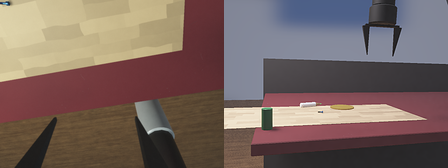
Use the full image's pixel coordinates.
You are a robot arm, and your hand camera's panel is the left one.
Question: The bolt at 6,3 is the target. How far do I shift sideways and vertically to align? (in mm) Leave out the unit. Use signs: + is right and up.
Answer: -168, 93

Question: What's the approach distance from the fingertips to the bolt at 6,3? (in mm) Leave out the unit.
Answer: 201

